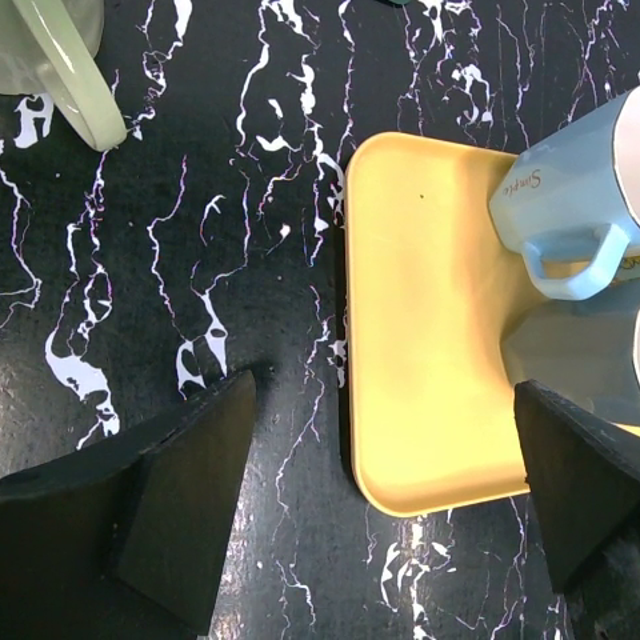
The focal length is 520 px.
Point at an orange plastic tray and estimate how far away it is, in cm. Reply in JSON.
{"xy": [438, 290], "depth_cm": 32.1}
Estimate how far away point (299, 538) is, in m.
0.276
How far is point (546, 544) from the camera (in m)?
0.121
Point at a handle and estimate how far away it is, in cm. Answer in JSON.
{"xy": [76, 86], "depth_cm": 19.2}
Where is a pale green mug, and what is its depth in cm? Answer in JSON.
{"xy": [23, 30], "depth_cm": 18.8}
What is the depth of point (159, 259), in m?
0.251
